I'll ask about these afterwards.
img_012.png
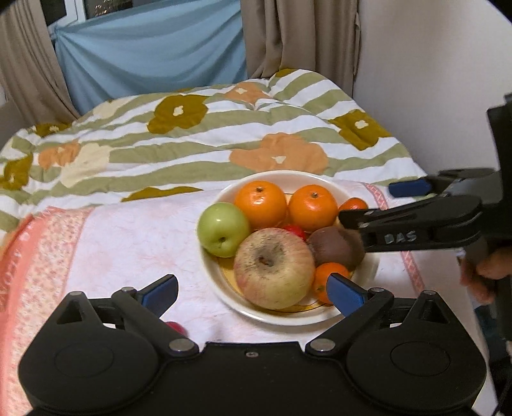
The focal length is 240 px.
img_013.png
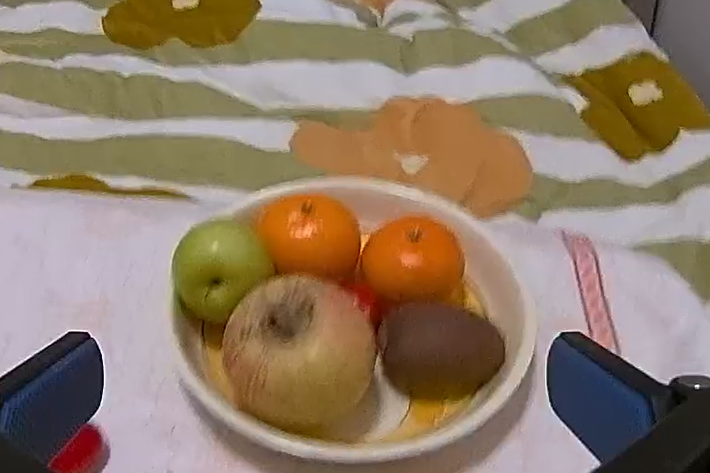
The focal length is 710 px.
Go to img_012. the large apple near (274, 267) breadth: 69mm.
